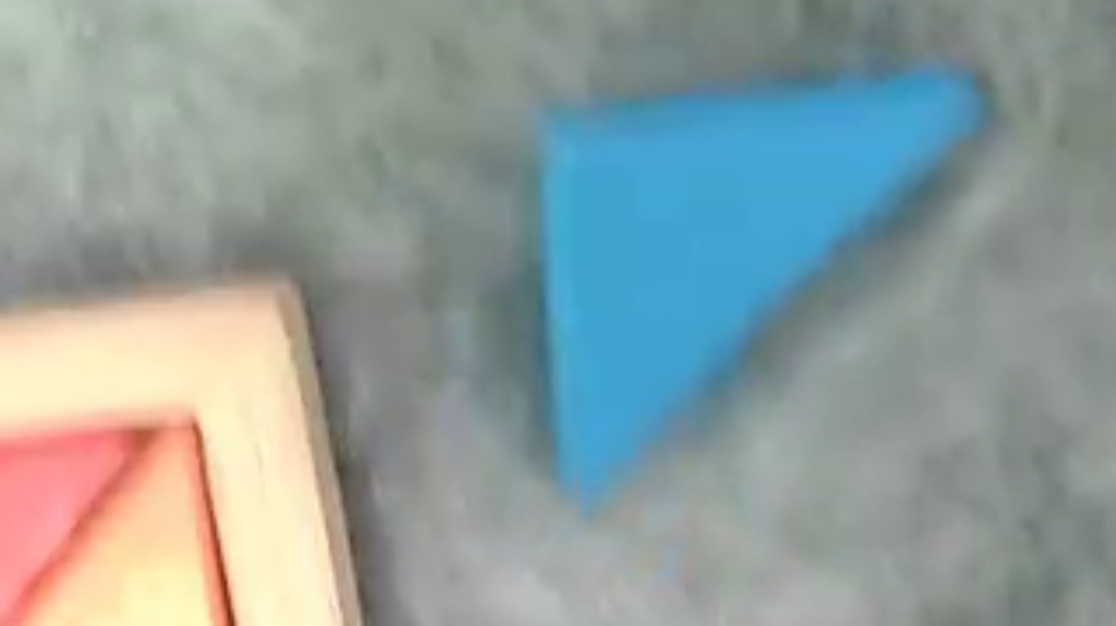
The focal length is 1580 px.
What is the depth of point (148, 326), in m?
0.143
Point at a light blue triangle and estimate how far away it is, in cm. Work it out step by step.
Pixel: (704, 250)
Edge pixels: (601, 108), (785, 300)
Size in pixels = sqrt((785 - 601)**2 + (300 - 108)**2) = 266 px
True size ~ 2.3 cm
Depth = focal length * true size / size in pixels = 1580 * 2.3 / 266 = 13.7 cm
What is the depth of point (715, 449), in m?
0.151
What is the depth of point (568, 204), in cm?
13.8
